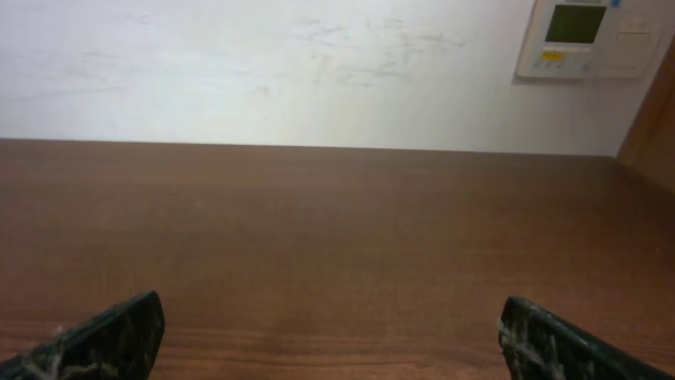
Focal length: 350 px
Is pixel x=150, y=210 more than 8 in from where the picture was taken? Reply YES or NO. YES
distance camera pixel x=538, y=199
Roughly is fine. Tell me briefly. Looks like 20 in.
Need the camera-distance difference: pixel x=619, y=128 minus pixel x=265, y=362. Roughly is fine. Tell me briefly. By about 15 in.
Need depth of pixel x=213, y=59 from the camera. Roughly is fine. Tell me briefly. Depth: 22 in.
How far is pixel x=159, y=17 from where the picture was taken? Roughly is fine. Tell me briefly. Depth: 20 in.
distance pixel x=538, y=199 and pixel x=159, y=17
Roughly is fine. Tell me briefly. About 24 in.
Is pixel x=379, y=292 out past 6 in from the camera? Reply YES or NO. YES
